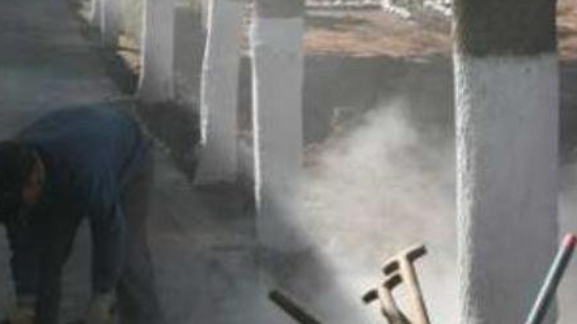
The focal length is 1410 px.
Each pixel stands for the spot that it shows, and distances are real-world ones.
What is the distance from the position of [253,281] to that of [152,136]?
5.84 metres

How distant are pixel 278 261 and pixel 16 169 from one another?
3.59 meters

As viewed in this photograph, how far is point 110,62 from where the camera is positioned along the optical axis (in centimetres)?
2180

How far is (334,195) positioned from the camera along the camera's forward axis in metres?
12.4

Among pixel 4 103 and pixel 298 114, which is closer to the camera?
pixel 298 114

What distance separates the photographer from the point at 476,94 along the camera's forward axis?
6.00 metres

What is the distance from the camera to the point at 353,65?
826 inches

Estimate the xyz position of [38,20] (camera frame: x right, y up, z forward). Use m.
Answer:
(-5.06, 2.88, 28.35)

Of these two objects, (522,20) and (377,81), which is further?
(377,81)

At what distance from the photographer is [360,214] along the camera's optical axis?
11632mm

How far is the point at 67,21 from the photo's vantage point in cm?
2852

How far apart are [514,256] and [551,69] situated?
31.6 inches

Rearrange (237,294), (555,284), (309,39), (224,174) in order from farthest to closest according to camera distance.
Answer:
(309,39) → (224,174) → (237,294) → (555,284)

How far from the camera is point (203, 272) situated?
392 inches

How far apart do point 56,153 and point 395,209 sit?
5200 millimetres

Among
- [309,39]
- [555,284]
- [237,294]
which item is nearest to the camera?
[555,284]

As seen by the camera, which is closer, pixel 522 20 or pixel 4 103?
pixel 522 20

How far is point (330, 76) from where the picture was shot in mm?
19780

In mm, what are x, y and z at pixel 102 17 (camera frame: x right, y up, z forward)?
(-3213, 2505, 24307)

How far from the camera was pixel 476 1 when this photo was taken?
593 centimetres

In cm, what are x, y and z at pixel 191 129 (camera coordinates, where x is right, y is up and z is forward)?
(-107, 36, 1557)

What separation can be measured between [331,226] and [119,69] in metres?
10.3

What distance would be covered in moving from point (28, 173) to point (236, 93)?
6.51 m
